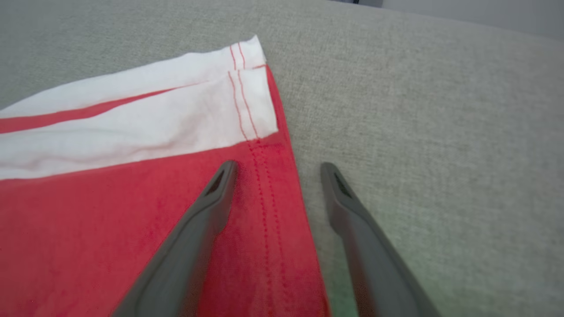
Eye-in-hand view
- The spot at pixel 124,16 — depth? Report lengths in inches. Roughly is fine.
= 6
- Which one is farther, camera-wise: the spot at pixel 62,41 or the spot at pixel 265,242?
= spot at pixel 62,41
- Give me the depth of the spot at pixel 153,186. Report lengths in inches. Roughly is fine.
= 4
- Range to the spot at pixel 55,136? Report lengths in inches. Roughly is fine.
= 4
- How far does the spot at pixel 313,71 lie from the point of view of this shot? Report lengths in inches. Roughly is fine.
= 5
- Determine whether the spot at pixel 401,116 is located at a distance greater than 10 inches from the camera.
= No.
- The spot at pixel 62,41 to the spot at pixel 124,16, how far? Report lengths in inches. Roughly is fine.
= 2
